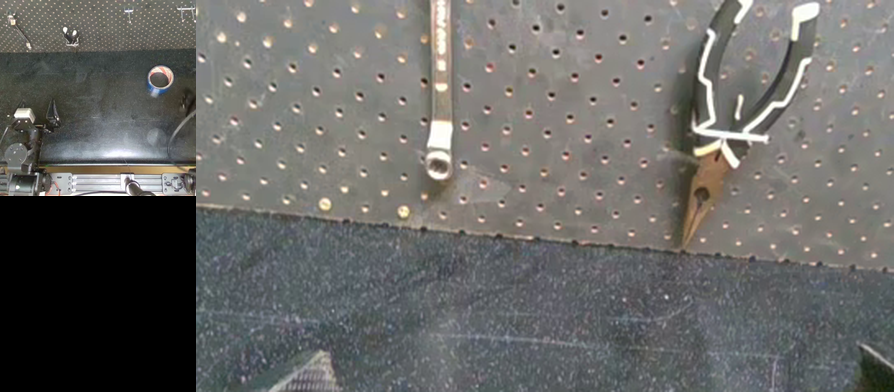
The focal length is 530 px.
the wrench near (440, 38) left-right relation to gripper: left
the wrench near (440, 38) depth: 31 cm
